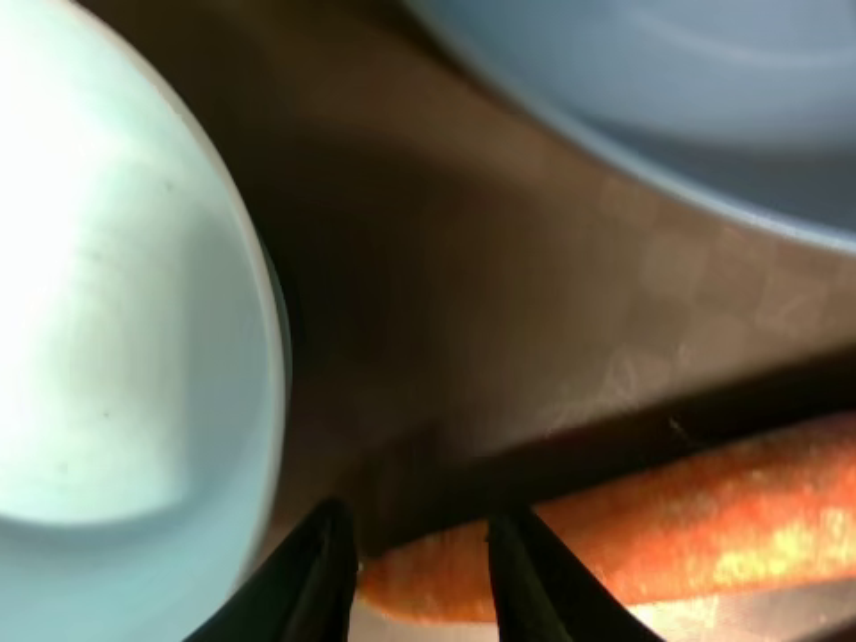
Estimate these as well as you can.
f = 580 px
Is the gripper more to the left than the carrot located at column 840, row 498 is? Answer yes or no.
yes
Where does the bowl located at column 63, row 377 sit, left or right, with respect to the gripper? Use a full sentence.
The side of the gripper that the bowl located at column 63, row 377 is on is the left.
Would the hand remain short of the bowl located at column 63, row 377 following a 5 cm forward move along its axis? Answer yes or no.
no
